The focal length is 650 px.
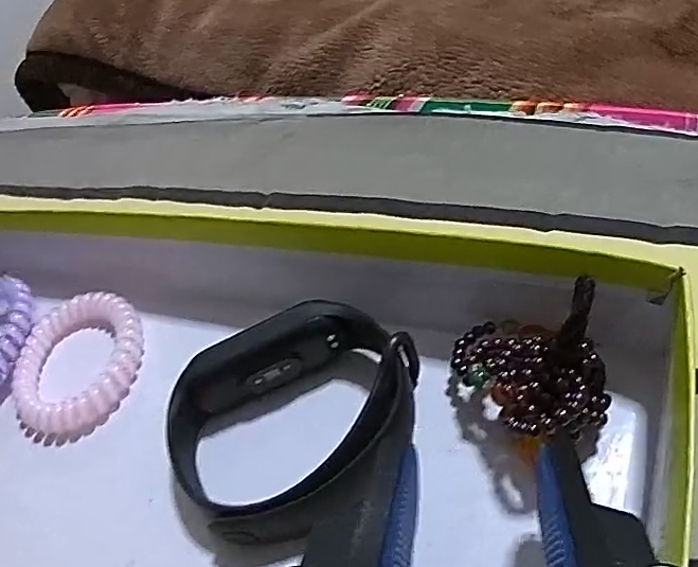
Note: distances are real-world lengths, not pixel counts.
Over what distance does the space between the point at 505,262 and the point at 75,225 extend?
0.147 m

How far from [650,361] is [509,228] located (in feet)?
0.219

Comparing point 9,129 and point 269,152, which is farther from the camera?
point 9,129

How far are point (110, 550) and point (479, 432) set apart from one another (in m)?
0.101

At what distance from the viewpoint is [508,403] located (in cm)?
13.7

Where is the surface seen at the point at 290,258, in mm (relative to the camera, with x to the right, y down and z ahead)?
(-16, -7, 178)

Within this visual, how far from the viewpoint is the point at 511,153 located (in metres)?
0.217

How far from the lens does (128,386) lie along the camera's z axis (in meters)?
0.188

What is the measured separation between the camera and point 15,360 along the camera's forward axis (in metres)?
0.208

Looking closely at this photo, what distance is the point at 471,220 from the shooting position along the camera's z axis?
7.89 inches

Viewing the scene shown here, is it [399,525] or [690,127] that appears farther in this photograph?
[690,127]

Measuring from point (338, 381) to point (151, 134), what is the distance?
18.1 cm

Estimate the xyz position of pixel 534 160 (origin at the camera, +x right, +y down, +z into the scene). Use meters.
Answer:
(0.062, -0.042, 0.212)

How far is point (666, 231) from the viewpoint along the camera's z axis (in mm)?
179

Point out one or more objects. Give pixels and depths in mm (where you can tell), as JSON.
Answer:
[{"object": "black wristband", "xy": [292, 423], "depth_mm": 166}, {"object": "dark bead bracelet", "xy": [531, 381]}, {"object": "white box", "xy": [674, 391]}]

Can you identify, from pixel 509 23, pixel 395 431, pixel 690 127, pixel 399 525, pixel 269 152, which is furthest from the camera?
pixel 509 23

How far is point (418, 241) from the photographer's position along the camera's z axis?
15.9cm

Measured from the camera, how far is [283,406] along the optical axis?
0.559 ft
